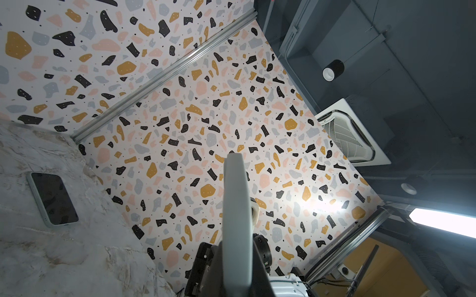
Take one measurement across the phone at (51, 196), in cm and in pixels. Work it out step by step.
Real size ≈ 15.1 cm
Edges: (42, 172), (63, 225)
Apparent size = √((63 - 42)² + (225 - 172)²) = 57 px
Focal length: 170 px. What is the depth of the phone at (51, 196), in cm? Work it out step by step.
Distance = focal length × real size / apparent size = 170 × 15.1 / 57 = 45.0 cm
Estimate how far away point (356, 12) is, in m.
2.118
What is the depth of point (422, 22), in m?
1.696
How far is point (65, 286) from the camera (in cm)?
34.7
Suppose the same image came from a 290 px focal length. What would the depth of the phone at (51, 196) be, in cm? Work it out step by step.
Distance = focal length × real size / apparent size = 290 × 15.1 / 57 = 76.8 cm
